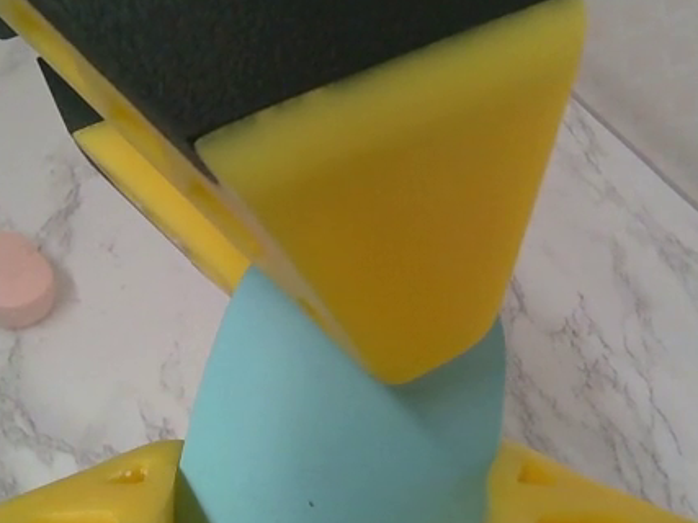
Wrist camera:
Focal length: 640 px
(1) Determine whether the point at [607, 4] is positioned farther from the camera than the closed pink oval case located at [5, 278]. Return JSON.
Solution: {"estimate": true}
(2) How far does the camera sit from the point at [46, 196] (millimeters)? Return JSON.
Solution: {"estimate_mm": 414}
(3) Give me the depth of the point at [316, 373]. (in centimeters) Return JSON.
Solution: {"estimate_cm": 8.2}
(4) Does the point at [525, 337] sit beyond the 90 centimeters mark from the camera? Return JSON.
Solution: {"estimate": false}
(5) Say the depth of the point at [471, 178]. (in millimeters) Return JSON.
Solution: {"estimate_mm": 60}
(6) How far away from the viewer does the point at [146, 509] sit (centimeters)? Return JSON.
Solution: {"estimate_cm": 7.2}
